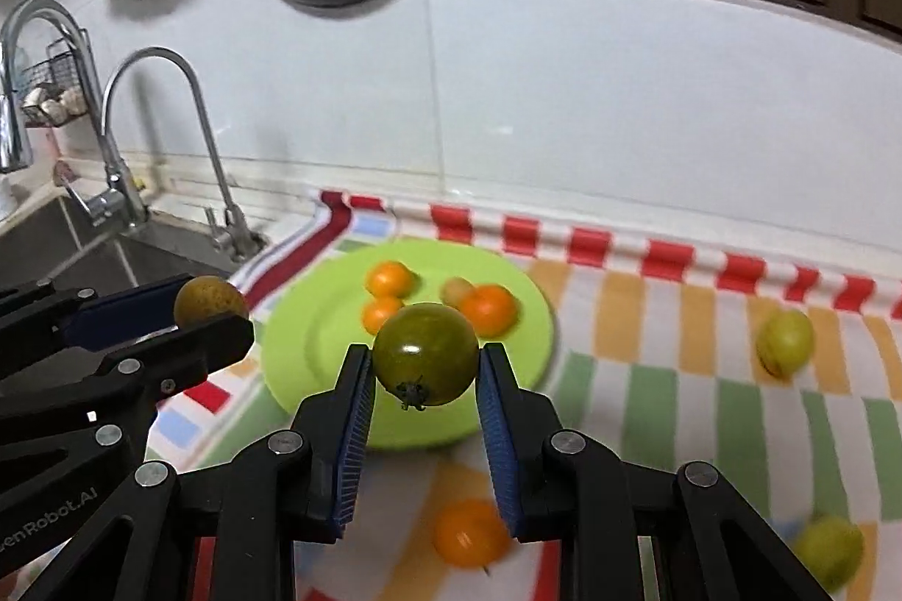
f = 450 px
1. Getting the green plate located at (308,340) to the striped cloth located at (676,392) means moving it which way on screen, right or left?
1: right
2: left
1: right
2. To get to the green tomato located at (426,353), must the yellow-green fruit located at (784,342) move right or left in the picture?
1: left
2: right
1: left
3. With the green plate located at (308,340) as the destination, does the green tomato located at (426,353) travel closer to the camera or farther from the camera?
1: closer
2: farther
2: farther
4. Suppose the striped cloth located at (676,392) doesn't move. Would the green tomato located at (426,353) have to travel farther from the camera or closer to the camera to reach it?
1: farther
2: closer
1: farther
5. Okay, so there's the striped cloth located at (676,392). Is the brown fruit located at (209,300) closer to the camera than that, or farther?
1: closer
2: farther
1: closer
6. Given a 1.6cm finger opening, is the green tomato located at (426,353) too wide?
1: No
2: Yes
2: Yes
